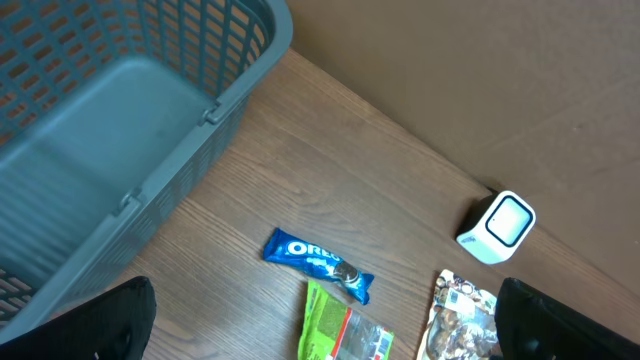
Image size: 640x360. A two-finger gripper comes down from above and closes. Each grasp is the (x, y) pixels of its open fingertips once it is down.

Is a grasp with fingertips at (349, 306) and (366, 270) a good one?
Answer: No

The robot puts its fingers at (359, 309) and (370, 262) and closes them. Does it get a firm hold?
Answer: No

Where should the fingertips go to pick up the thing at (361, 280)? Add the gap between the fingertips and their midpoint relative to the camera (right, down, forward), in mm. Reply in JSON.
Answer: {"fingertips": [[312, 284], [327, 247]], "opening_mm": 67, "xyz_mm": [-4, 141, 546]}

